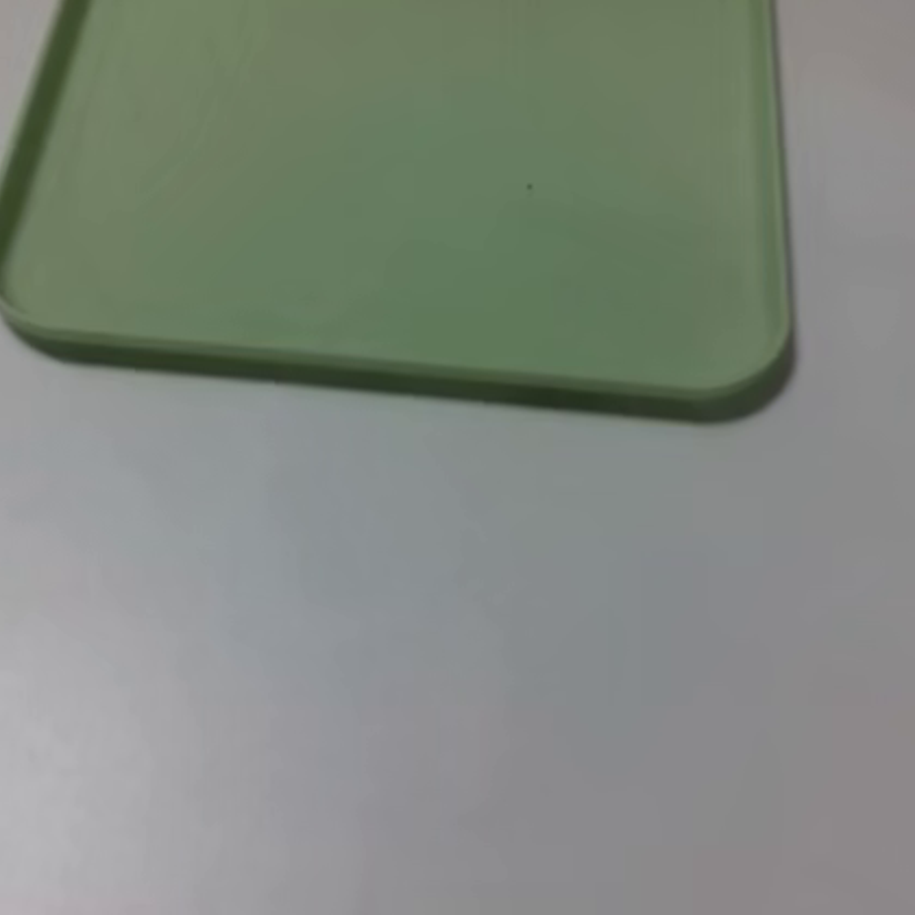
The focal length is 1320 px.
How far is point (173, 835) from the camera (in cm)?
35.0
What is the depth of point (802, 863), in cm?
34.8
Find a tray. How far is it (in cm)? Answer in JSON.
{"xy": [373, 367], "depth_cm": 42.2}
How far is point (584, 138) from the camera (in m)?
0.479
